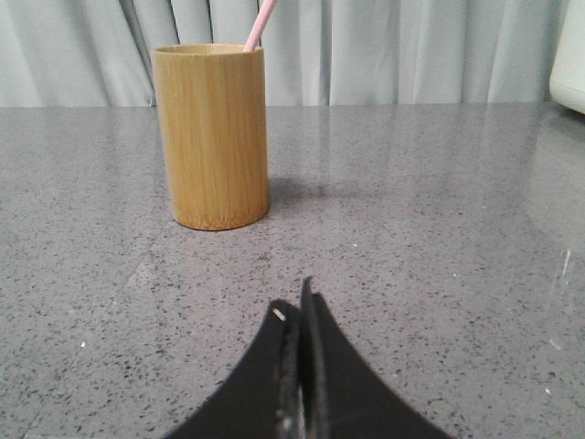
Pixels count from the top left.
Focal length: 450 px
### My fingers need to get to the pale pink chopstick at (254,34). Left or right, up or down, forward or back, by how much each? No need to be exact. Don't use digits.
left one inch, then up three inches, then forward nine inches

### What distance along the pointing axis separates the jaws from the yellow-brown bamboo holder at (207,84)? No need to be exact. Don't use digits.
eight inches

### In the robot's wrist image, does the tool tip move up or down to aim at the yellow-brown bamboo holder at (207,84)?
up

### The yellow-brown bamboo holder at (207,84) - right of the hand or not? Write 1 for yes and 0 for no.
0

